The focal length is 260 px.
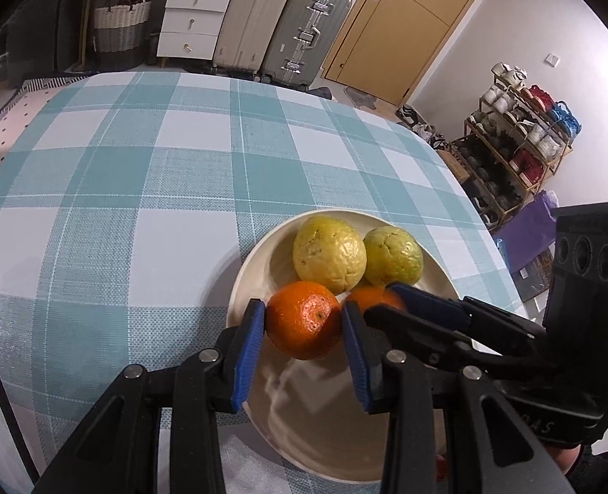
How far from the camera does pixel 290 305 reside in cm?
12.3

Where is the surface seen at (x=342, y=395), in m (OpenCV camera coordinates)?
(0.028, 0.109, 0.165)

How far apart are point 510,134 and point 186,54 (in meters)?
2.436

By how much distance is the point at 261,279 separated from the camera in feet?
0.592

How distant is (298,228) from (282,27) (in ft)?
5.966

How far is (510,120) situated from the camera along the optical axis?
1.204m

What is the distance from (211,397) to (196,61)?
6.806 feet

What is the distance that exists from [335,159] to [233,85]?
22.5cm

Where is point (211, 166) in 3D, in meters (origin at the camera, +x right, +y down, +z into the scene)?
(-0.094, -0.082, 0.243)

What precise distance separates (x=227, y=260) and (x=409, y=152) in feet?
1.423

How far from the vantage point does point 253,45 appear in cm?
137.6

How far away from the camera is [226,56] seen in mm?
1401

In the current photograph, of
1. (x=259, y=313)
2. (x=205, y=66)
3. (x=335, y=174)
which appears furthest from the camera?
(x=205, y=66)

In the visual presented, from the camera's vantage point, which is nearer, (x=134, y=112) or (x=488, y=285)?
(x=134, y=112)

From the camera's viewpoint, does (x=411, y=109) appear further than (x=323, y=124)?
Yes

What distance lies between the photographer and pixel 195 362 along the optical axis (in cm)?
7.1

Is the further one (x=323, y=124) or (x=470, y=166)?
(x=470, y=166)

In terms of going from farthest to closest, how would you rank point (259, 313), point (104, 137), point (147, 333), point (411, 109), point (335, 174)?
point (411, 109), point (335, 174), point (104, 137), point (147, 333), point (259, 313)

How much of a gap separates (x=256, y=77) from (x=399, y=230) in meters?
1.912

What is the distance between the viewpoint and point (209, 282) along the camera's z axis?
18.1 cm

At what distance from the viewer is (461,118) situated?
2.031 metres

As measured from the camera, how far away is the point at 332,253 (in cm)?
17.1

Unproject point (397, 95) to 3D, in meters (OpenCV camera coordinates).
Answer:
(1.137, -1.826, 2.595)
